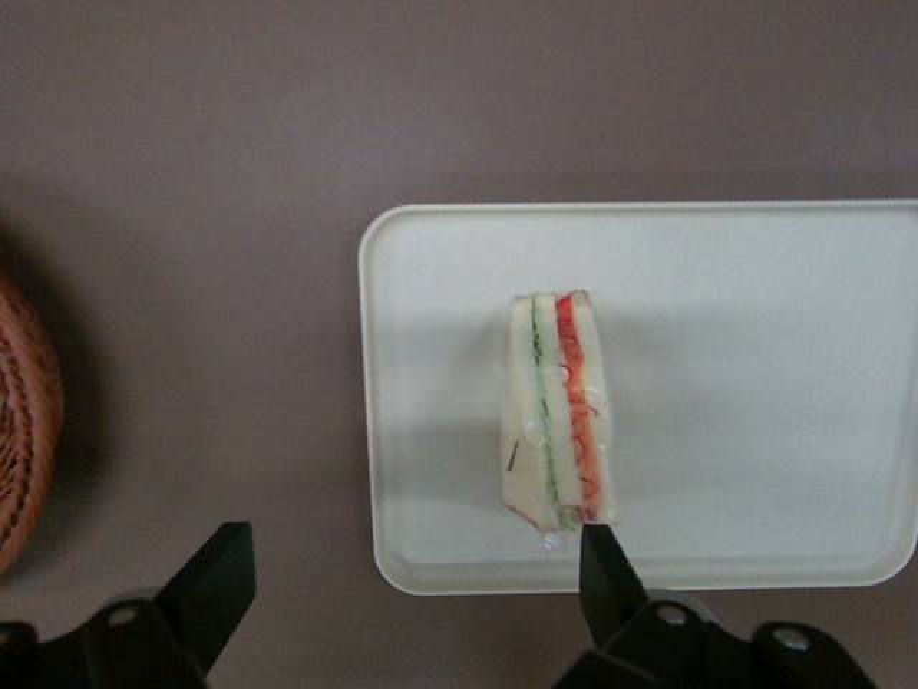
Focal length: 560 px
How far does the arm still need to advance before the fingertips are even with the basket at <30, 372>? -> 151 mm
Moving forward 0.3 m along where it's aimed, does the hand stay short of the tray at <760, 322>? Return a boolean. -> False
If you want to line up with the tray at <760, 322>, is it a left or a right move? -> Right
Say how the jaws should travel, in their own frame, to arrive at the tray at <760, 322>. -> Right: 208 mm / up: 38 mm / forward: 206 mm
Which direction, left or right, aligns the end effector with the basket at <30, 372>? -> Left
